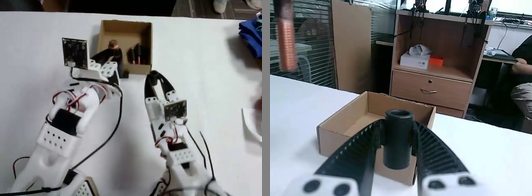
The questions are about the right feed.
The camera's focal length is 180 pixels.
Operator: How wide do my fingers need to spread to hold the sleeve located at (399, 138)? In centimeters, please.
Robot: around 1.9 centimeters
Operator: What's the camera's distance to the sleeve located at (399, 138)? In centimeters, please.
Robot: around 12.4 centimeters
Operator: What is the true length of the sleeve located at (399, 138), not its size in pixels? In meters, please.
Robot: around 0.043 meters
